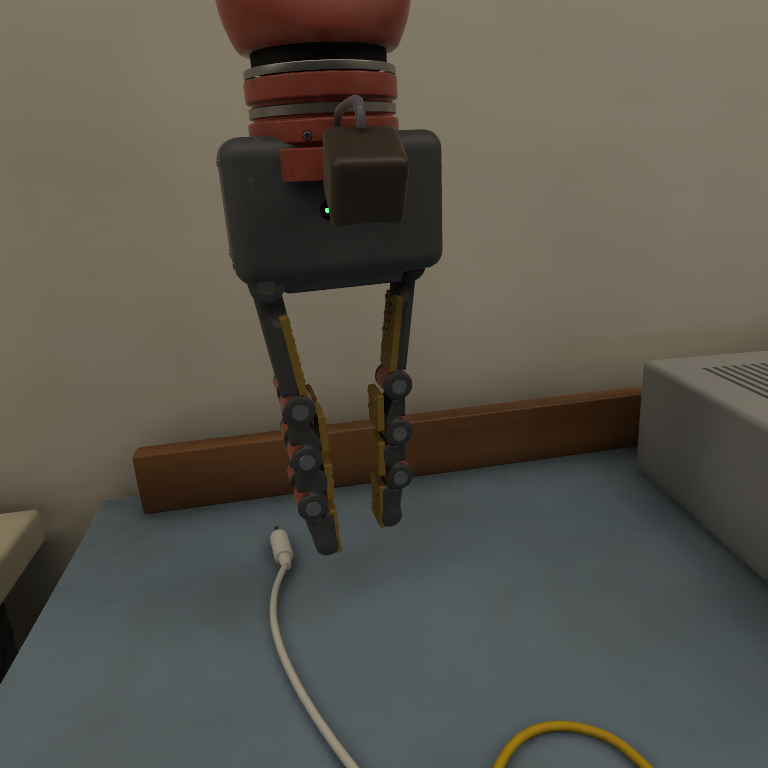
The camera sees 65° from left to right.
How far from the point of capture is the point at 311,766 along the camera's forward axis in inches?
9.91

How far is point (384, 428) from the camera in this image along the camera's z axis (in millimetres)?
305

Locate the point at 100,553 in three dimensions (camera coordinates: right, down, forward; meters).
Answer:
(-0.199, 0.119, 0.420)

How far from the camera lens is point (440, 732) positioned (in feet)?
0.86

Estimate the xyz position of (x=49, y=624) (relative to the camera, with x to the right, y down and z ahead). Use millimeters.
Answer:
(-196, 141, 350)

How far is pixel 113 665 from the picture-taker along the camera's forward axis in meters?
0.32

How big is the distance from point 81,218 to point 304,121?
30.4cm

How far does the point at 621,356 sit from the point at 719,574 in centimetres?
25.7

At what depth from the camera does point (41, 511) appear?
0.51 meters

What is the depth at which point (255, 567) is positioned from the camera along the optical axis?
39.2cm

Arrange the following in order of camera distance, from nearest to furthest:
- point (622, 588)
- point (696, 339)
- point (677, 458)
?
point (622, 588), point (677, 458), point (696, 339)

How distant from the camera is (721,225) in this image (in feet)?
1.80

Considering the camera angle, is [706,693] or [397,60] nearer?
[706,693]

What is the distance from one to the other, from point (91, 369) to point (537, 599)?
1.253ft

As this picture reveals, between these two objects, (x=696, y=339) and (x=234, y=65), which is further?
(x=696, y=339)

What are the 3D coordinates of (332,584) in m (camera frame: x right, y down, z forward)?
(-0.032, 0.124, 0.369)

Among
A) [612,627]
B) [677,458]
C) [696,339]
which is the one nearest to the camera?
[612,627]

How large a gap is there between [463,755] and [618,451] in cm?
33.6

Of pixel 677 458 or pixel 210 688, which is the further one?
pixel 677 458

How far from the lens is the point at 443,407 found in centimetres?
55.2

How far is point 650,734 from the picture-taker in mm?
256

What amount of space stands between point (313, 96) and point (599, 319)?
0.40 meters

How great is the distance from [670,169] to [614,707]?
44.4cm
